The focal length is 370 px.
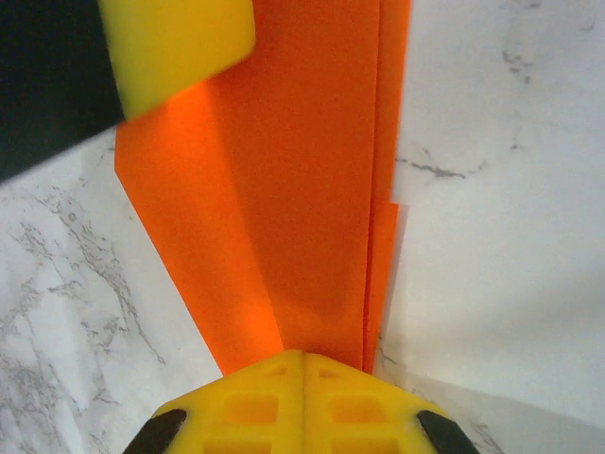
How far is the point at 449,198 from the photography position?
0.073 meters

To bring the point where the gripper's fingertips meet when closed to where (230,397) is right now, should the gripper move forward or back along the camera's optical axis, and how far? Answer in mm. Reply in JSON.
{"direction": "back", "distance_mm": 23}

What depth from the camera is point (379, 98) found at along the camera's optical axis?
3.06 inches

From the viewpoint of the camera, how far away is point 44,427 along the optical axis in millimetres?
180

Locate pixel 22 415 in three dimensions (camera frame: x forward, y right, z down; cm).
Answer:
(19.3, -14.6, 9.7)

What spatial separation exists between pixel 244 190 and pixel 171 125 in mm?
34

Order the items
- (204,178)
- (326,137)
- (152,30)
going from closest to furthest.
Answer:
1. (152,30)
2. (326,137)
3. (204,178)

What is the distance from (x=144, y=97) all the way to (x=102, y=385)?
0.432 ft

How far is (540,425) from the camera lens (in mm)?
68

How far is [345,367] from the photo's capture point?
0.264 ft

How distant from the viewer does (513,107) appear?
66mm

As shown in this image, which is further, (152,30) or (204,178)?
(204,178)

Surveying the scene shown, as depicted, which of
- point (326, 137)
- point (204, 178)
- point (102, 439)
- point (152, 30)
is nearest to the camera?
point (152, 30)

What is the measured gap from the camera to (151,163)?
0.119 metres

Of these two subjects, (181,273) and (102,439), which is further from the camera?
(102,439)

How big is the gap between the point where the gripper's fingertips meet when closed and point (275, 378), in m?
0.019

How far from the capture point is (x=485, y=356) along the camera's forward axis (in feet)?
0.237

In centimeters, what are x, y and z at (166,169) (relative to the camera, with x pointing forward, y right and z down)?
(11.6, -4.2, -1.9)

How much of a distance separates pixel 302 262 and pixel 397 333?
2.7 cm

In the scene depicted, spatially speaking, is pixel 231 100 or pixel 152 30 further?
pixel 231 100

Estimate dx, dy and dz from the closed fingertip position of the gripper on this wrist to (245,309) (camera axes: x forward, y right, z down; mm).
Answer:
(12, -17, -14)

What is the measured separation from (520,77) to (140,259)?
0.120 meters

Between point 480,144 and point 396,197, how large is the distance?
0.019 meters

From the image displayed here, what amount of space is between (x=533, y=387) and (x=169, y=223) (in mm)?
104

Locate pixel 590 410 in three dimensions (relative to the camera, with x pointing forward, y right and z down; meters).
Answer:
(0.064, 0.050, 0.031)

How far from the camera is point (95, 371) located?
151 millimetres

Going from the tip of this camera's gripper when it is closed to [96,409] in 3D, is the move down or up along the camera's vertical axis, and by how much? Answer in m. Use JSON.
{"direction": "down", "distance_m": 0.038}
